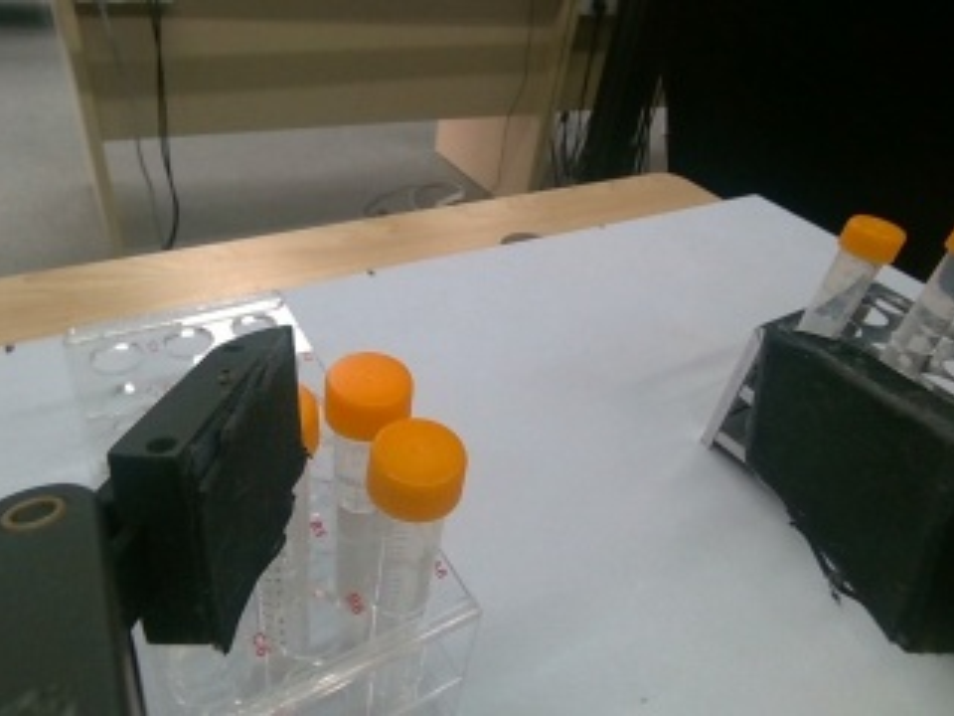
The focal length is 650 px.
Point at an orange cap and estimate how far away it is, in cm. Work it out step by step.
Location: (418, 466)
Endpoints: (409, 521), (423, 420)
Apparent span = √((423 − 409)² + (521 − 420)²) = 102 px
True span ≈ 2.2 cm
Depth = focal length × true span / apparent span = 650 × 2.2 / 102 = 14.0 cm
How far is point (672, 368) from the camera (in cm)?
37.7
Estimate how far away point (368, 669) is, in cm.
15.3
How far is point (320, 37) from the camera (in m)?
1.43
